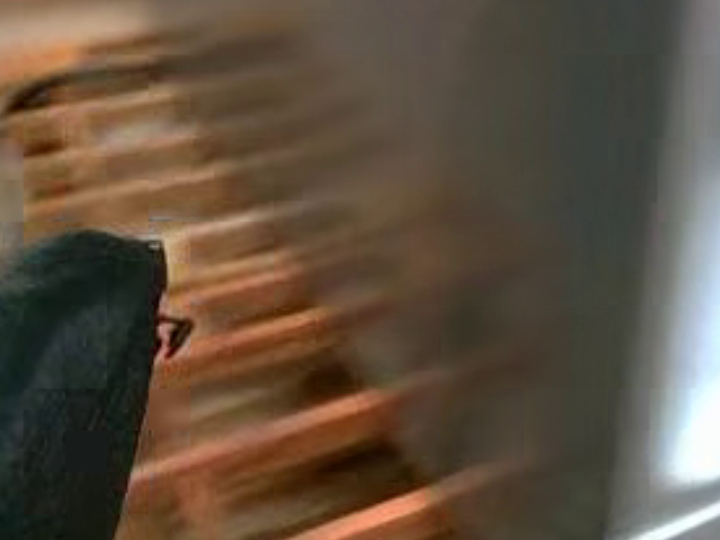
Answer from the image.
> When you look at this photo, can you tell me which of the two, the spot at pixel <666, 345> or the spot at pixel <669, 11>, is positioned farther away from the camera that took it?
the spot at pixel <666, 345>
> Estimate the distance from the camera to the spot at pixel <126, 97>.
roughly 53.7 centimetres
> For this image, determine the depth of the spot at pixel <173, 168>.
roughly 47.7 centimetres
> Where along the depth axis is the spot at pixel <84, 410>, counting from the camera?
roughly 8.0 centimetres
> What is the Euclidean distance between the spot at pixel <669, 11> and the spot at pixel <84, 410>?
roughly 13.8 centimetres
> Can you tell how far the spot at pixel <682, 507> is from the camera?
roughly 26.8 centimetres
